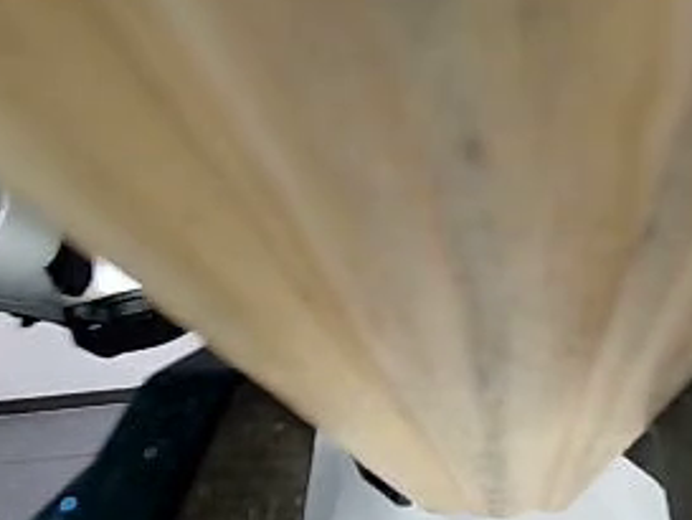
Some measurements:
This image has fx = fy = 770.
> What's the camera's distance to the spot at pixel (386, 445)?
84 mm
> What's the camera's distance to the spot at pixel (667, 475)?
79 mm
> What's the camera's distance to the spot at pixel (515, 424)?
74 mm
> What's the camera's distance to the spot at pixel (536, 364)?
67 mm
